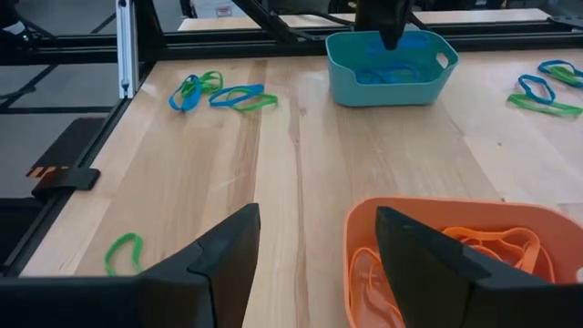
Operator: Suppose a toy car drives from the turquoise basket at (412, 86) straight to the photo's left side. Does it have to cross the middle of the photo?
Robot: Yes
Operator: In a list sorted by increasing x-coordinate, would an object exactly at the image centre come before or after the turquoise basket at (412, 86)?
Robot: Before
